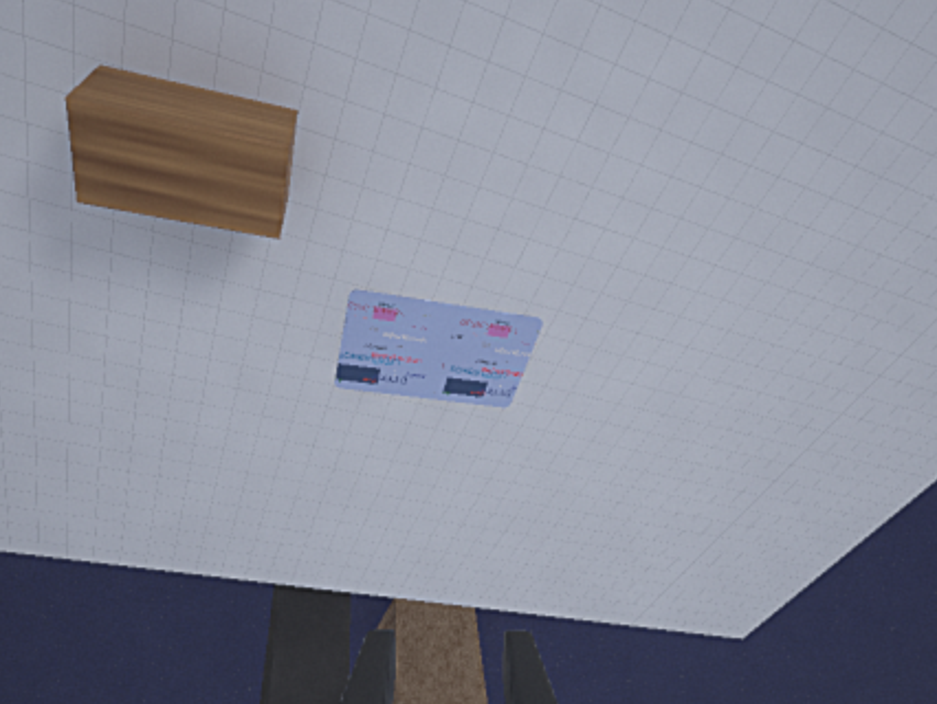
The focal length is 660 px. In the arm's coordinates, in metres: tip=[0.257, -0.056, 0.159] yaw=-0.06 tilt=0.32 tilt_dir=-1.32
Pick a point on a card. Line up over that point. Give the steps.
Card: at (434, 348)
Where the gripper would land: (408, 231)
Offset right in the picture ≈ 0.010 m
Offset up in the picture ≈ -0.057 m
Picture right, in the arm's axes = (cos(yaw), sin(yaw)) = (cos(-0.06), sin(-0.06)) = (0.998, -0.060)
Picture up, in the arm's axes = (-sin(yaw), cos(yaw)) = (0.060, 0.998)
Move = offset right × picture right + offset up × picture up = 0.010 × (0.998, -0.060) + (-0.057) × (0.060, 0.998) = (0.007, -0.057) m
Goal = tip + move = (0.257, -0.056) + (0.007, -0.057) = (0.264, -0.113) m
Length of the move = √(0.007² + (-0.057)²) = 0.057 m
Lined up to begin with (within 0.02 m)? 0.057 ≥ 0.02, so no
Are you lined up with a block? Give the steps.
Block: at (181, 152)
Where the gripper would land: (408, 231)
Offset right in the picture ≈ -0.068 m
Offset up in the picture ≈ 0.045 m
Picture right, in the arm's axes = (cos(yaw), sin(yaw)) = (cos(-0.06), sin(-0.06)) = (0.998, -0.060)
Picture up, in the arm's axes = (-sin(yaw), cos(yaw)) = (0.060, 0.998)
Move = offset right × picture right + offset up × picture up = -0.068 × (0.998, -0.060) + 0.045 × (0.060, 0.998) = (-0.065, 0.049) m
Goal = tip + move = (0.257, -0.056) + (-0.065, 0.049) = (0.192, -0.007) m
Length of the move = √((-0.065)² + 0.049²) = 0.081 m
Lined up (within 0.02 m)? 0.081 ≥ 0.02, so no
